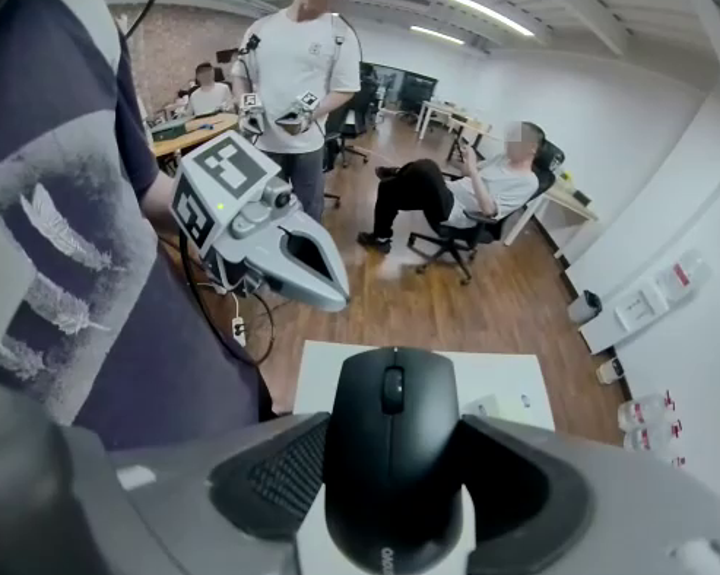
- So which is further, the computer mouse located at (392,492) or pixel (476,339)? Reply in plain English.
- In this photo, of the computer mouse located at (392,492) and pixel (476,339), the more distant one is pixel (476,339).
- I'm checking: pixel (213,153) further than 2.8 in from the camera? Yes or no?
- Yes.
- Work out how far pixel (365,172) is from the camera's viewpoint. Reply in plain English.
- In this image, the depth of pixel (365,172) is roughly 281.0 cm.
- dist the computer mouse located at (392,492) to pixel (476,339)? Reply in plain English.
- The 3D distance between the computer mouse located at (392,492) and pixel (476,339) comes to 159.5 cm.
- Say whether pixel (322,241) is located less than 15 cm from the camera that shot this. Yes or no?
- No.
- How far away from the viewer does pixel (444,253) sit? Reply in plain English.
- Seen from the camera, pixel (444,253) lies at a depth of 195.2 cm.
